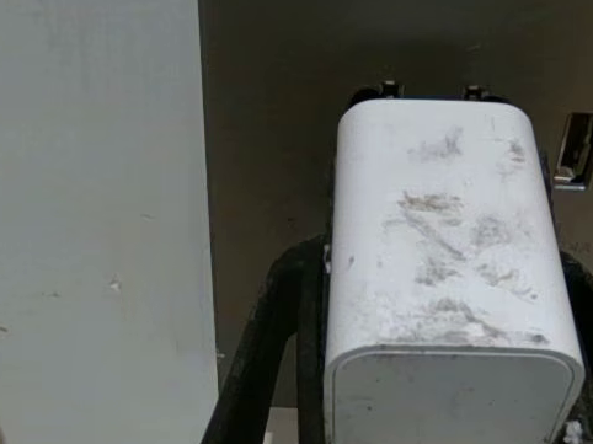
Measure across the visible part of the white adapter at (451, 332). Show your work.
Real size ≈ 3.0 cm
Edge pixels: (326, 332), (576, 332)
Apparent size = 576 - 326 = 250 px
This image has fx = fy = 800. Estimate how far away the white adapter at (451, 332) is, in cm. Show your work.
Distance = focal length * real size / apparent size = 800 * 3.0 / 250 = 9.6 cm
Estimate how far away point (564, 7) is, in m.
0.113
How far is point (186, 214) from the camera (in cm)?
14.3
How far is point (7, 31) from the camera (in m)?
0.123
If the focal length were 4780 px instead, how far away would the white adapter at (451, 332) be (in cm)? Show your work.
Distance = focal length * real size / apparent size = 4780 * 3.0 / 250 = 57.4 cm
